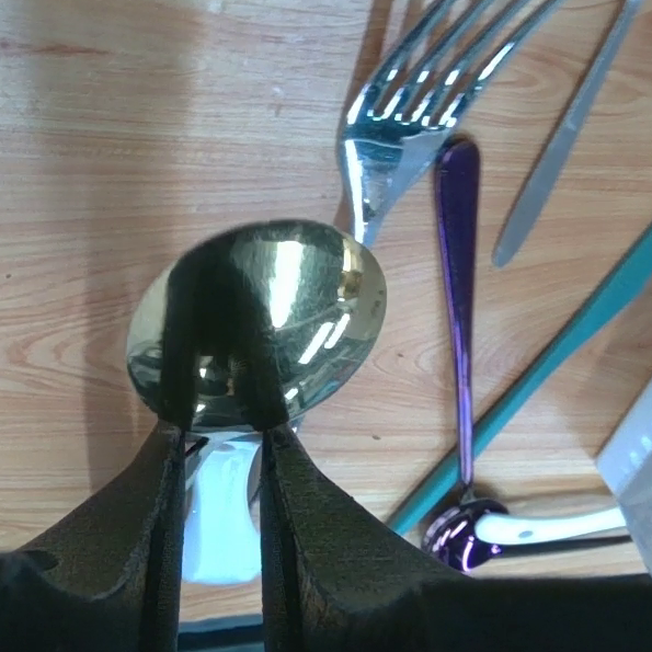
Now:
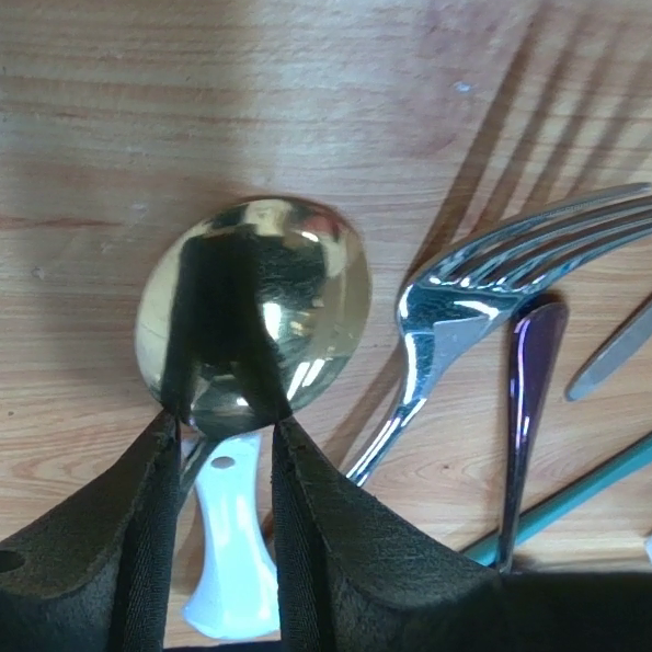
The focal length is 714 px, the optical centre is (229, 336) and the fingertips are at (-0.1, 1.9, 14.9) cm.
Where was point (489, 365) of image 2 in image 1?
[423, 223]
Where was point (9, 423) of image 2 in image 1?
[6, 289]
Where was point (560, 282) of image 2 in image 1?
[469, 125]
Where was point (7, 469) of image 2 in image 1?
[2, 352]
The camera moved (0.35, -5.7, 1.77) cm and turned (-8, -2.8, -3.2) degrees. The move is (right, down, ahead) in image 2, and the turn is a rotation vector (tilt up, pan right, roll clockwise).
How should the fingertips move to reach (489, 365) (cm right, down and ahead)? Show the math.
Same point in image 1: (423, 223)
Lens distortion: small
With the camera's turn undone = (423, 223) rotated by (8, 2.8, 3.2) degrees = (477, 128)
Parallax in y = 128 - 365 = -237 px
Pixels from centre = 128 - 336 = -208 px
Depth = (focal length * move down - pixels from centre * move ahead) / parallax = (714 * (-5.7) - (-208) * 1.77) / (-237) = (-4069.8 - (-368.16)) / (-237) = -3701.64 / (-237) = 15.6 cm
Right of the camera = (x - centre x) * depth / focal length = (489 - 229) * 15.6 / 714 = 5.7 cm
Down from the camera = (y - centre y) * depth / focal length = (365 - 336) * 15.6 / 714 = 0.6 cm
Offset = (right, down, depth) - fingertips = (5.7, 0.6, 15.6) - (-0.1, 1.9, 14.9) = (5.8, -1.3, 0.7) cm
Would closing now pinch that exact spot? no
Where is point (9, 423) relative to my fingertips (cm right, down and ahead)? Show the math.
Same point in image 1: (6, 289)
Lens distortion: small
With the camera's turn undone = (6, 289) rotated by (8, 2.8, 3.2) degrees = (45, 177)
Parallax in y = 177 - 423 = -246 px
Pixels from centre = 177 - 336 = -159 px
Depth = (focal length * move down - pixels from centre * move ahead) / parallax = (714 * (-5.7) - (-159) * 1.77) / (-246) = (-4069.8 - (-281.43)) / (-246) = -3788.37 / (-246) = 15.4 cm
Right of the camera = (x - centre x) * depth / focal length = (9 - 229) * 15.4 / 714 = -4.7 cm
Down from the camera = (y - centre y) * depth / focal length = (423 - 336) * 15.4 / 714 = 1.9 cm
Offset = (right, down, depth) - fingertips = (-4.7, 1.9, 15.4) - (-0.1, 1.9, 14.9) = (-4.6, 0.0, 0.5) cm
Would closing now pinch that exact spot? maybe
